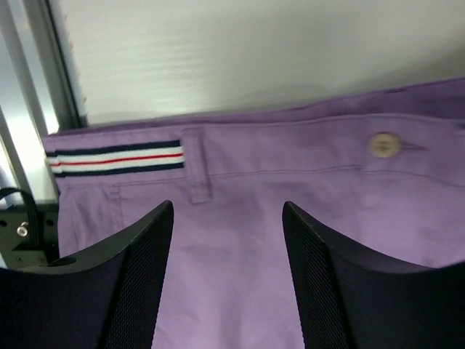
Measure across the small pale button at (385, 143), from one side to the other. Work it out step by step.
Physical size ≈ 1.4 cm
Edges: (385, 133), (385, 157)
Apparent size = 157 − 133 = 24 px
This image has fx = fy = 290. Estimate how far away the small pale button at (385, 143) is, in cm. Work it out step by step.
Depth = focal length × physical size / apparent size = 290 × 1.4 / 24 = 16.9 cm
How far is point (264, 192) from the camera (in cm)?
19.7
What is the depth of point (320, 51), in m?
0.17
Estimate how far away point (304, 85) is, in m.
0.17
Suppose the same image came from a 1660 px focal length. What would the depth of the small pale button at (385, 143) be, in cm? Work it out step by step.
Depth = focal length × physical size / apparent size = 1660 × 1.4 / 24 = 96.8 cm
